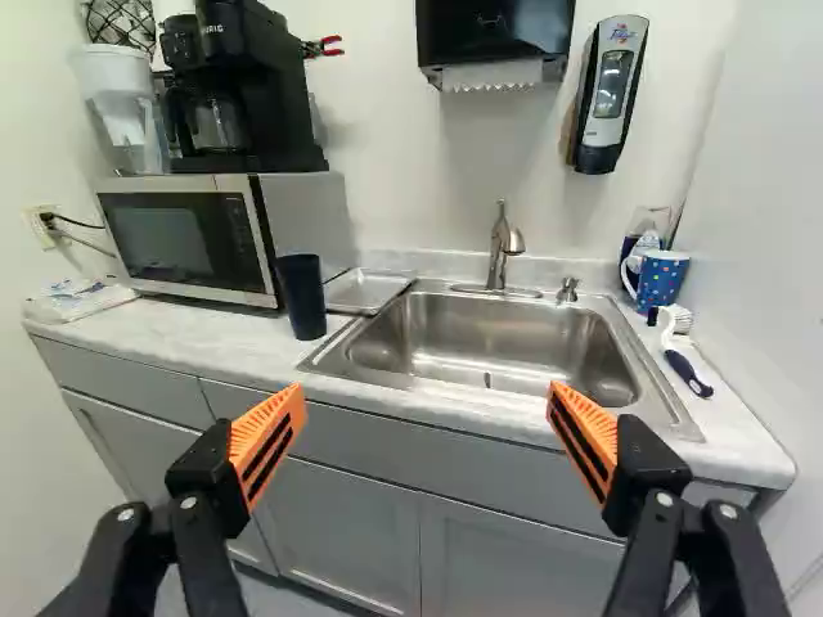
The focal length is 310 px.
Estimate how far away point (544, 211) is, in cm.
86.2
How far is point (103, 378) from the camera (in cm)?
71.1
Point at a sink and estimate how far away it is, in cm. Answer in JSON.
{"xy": [490, 337], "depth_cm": 87.1}
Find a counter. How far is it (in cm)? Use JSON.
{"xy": [244, 350], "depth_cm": 61.9}
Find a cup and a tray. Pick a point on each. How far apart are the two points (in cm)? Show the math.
Cup: at (304, 300), depth: about 61.3 cm
Tray: at (365, 292), depth: about 86.4 cm
Difference in the image plane: about 8.5 cm
Depth difference = 86.4 - 61.3 = 25.1 cm
Distance = sqrt(difference in the image plane^2 + depth difference^2) = sqrt(8.5^2 + 25.1^2) = 26.5 cm
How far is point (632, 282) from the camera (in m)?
0.773
